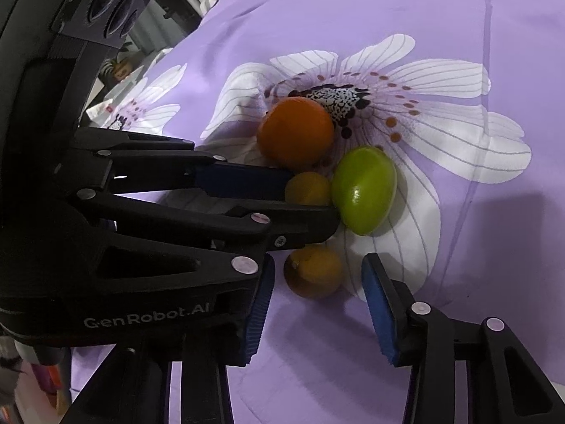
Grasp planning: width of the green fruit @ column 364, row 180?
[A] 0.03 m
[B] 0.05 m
A
